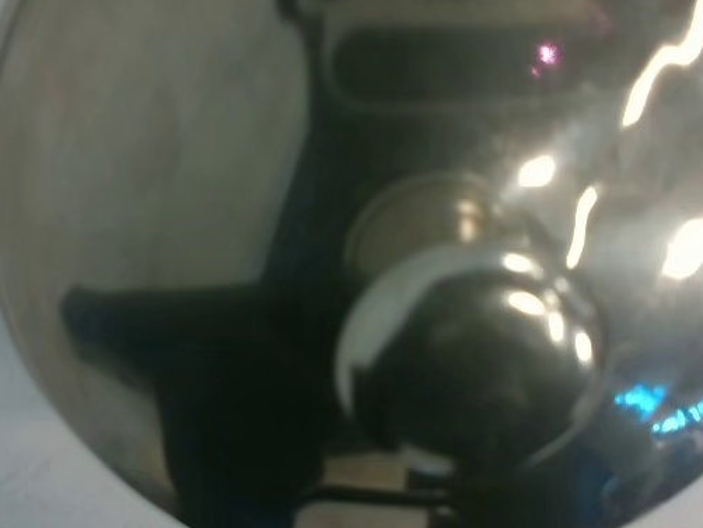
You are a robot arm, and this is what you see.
Question: What is the distance between the camera and point <9, 426>?
A) 0.09 meters
B) 0.18 meters
C) 0.05 meters
Answer: B) 0.18 meters

Question: Of point <66, 460> and point <14, 3>, which sits deeper in the scene?
A) point <14, 3>
B) point <66, 460>
Answer: B) point <66, 460>

Question: How far off is point <55, 454> from whoever took this picture?
A) 0.18 meters
B) 0.33 meters
C) 0.10 meters
D) 0.58 meters
Answer: A) 0.18 meters

Question: Is point <60, 479> at less than 0.5 meters from the camera?
A) No
B) Yes
Answer: B) Yes

Question: Please compute the straight-line distance between point <14, 3> and point <66, 460>.
A) 0.18 meters
B) 0.33 meters
C) 0.05 meters
D) 0.10 meters
Answer: D) 0.10 meters

